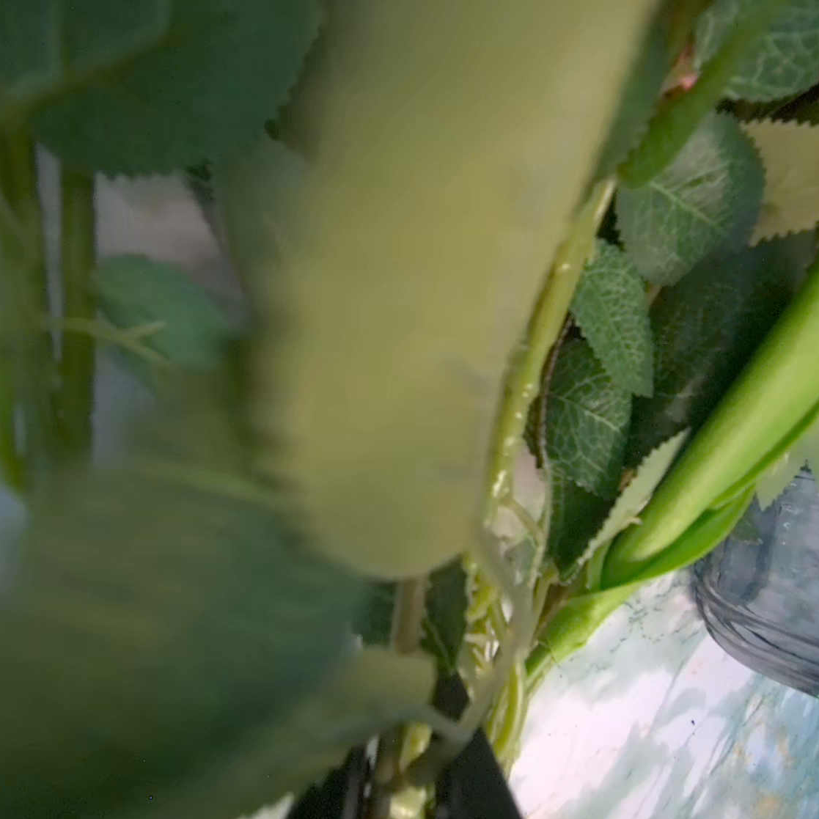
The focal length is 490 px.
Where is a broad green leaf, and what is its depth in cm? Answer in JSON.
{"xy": [693, 209], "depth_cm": 9.9}
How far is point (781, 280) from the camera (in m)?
0.10
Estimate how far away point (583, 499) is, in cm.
11.5
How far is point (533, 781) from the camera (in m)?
0.18
